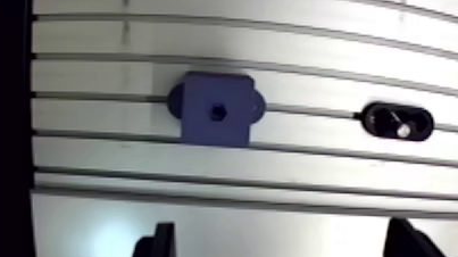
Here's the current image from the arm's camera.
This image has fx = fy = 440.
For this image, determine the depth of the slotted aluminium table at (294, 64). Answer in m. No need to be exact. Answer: 0.51 m
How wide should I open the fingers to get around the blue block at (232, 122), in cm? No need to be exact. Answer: 8 cm
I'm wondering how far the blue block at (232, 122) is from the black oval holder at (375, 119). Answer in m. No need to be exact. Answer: 0.20 m
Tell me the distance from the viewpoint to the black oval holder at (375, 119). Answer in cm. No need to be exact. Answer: 52 cm
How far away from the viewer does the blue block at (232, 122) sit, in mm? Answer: 465 mm
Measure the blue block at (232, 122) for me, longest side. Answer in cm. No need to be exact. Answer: 12 cm
